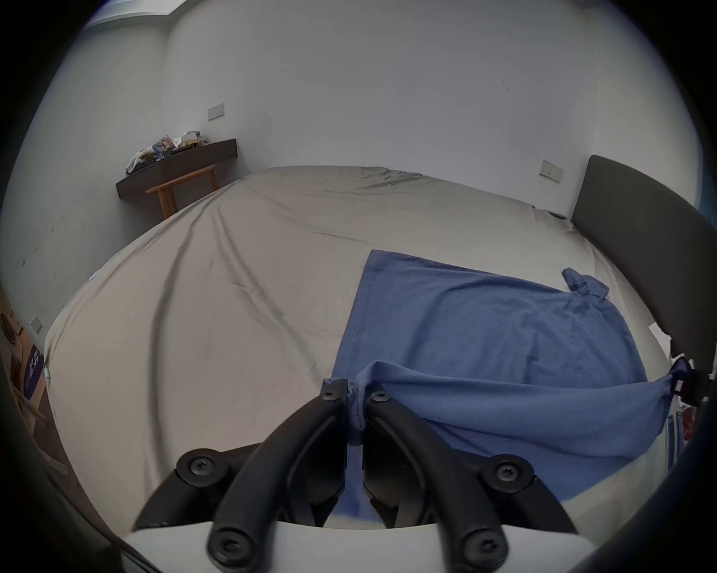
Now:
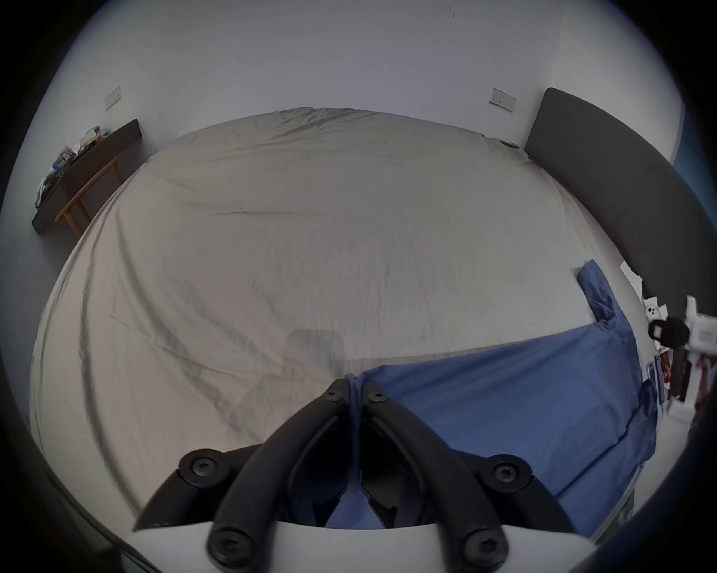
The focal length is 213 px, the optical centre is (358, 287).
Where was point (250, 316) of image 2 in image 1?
[330, 294]
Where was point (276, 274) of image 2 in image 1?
[352, 276]
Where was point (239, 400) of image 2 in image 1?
[307, 339]
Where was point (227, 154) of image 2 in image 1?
[317, 193]
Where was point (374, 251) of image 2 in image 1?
[422, 276]
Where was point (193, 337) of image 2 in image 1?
[283, 297]
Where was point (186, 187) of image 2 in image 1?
[284, 208]
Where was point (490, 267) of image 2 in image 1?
[509, 302]
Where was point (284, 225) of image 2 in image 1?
[361, 249]
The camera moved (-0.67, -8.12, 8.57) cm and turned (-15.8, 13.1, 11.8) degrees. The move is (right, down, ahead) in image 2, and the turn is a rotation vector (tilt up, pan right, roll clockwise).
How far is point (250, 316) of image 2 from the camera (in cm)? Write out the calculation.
Match in image 1: (330, 294)
Lens distortion: too large to triangulate
Depth by eye ≈ 18.6 cm
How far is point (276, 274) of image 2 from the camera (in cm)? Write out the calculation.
Match in image 1: (352, 276)
Lens distortion: small
With the camera's turn undone = (352, 276) rotated by (15.8, -13.1, -11.8) degrees = (292, 220)
Shift in y = 220 − 274 = -54 px
Pixels from centre = 220 − 287 = -67 px
Depth = (focal length × move down − pixels from centre × move ahead) ÷ shift = (213 × (-8.12) − (-67) × 8.57) ÷ (-54) = (-1729.56 − (-574.19)) ÷ (-54) = -1155.37 ÷ (-54) = 21.4 cm
